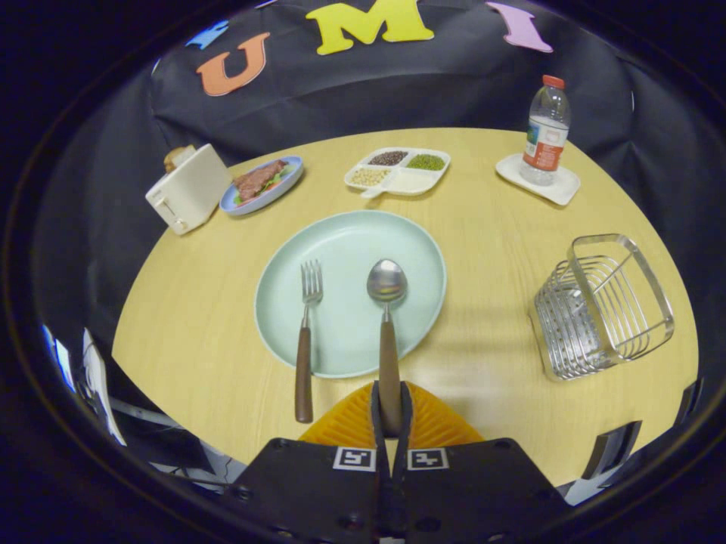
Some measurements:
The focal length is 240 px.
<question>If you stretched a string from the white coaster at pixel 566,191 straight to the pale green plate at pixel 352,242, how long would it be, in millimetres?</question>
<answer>Approximately 346 millimetres</answer>
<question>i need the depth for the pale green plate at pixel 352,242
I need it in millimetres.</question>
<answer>Approximately 295 millimetres</answer>
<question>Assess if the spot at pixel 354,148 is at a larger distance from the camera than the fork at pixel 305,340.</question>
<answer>Yes</answer>
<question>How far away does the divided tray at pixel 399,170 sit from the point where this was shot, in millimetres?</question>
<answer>Approximately 367 millimetres</answer>
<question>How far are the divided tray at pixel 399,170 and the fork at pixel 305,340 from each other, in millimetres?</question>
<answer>Approximately 327 millimetres</answer>
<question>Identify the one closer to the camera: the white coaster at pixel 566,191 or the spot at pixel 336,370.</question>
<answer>The spot at pixel 336,370</answer>
